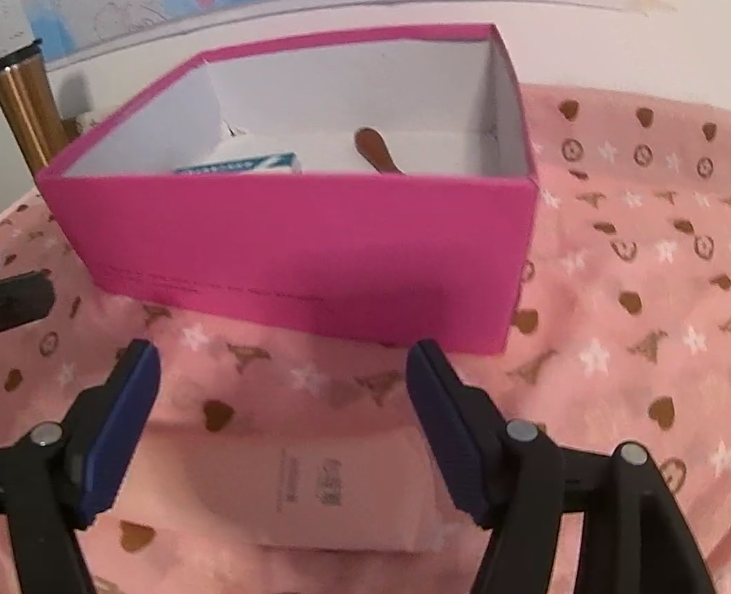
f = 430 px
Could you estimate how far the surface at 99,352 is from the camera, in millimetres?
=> About 237 millimetres
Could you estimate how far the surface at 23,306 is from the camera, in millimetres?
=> About 119 millimetres
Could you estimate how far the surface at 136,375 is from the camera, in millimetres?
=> About 85 millimetres
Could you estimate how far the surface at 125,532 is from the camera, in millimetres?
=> About 153 millimetres
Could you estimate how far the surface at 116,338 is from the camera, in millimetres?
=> About 245 millimetres
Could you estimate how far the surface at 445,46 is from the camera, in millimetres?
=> About 313 millimetres
